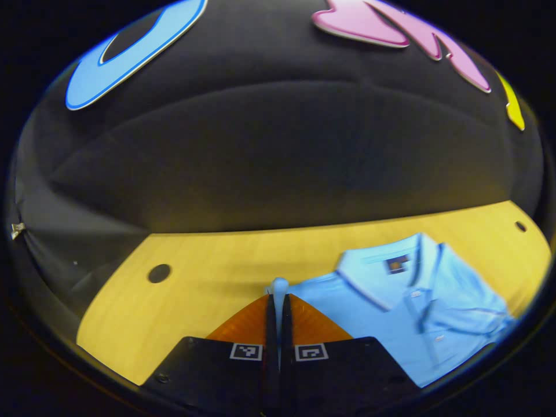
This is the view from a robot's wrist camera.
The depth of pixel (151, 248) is 31.4 centimetres.
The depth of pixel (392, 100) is 14.4 centimetres.
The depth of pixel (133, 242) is 34.3 centimetres.
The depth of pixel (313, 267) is 22.8 centimetres.
